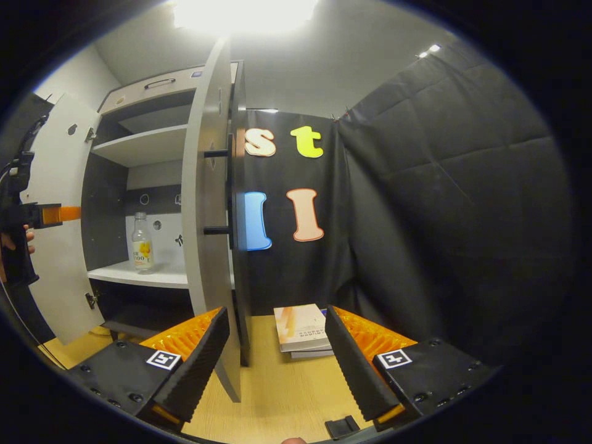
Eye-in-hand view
Query: The point at (385, 317): how much farther than the bottle @ (142, 242)?
A: 229 mm B: 382 mm
Result: B: 382 mm
Query: Say how far the bottle @ (142, 242) is from the point at (124, 247).
A: 1129 mm B: 313 mm C: 2146 mm D: 594 mm
Result: B: 313 mm
Query: Check whether the point at (201, 147) lies at a greater depth than the point at (319, 237).
A: No B: Yes
Result: A: No
Query: Between the point at (385, 317) and the point at (164, 298), what's the distance?
A: 2159 mm B: 1038 mm
Result: B: 1038 mm
